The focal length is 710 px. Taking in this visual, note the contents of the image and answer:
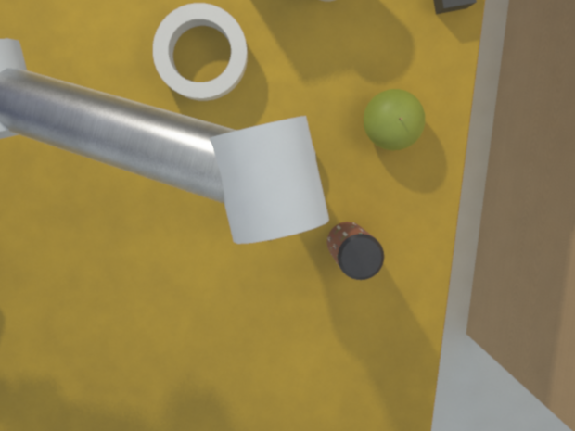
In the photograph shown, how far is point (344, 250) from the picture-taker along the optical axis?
79.1 cm

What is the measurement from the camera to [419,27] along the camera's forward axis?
2.959ft

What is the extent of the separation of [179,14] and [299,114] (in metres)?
0.194

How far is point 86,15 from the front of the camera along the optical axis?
885 millimetres

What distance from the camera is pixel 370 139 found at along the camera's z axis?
879 mm

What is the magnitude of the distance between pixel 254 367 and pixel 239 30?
1.427 feet

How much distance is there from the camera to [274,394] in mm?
942

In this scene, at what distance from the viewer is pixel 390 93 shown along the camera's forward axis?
33.66 inches

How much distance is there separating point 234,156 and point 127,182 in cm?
49.5

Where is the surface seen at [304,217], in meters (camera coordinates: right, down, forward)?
(0.011, 0.001, 0.448)

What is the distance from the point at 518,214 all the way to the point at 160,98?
36.60 inches

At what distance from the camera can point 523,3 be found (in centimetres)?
163.2

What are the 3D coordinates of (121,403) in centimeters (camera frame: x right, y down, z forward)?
(-22.0, 25.0, 93.5)

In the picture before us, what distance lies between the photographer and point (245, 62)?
854 mm
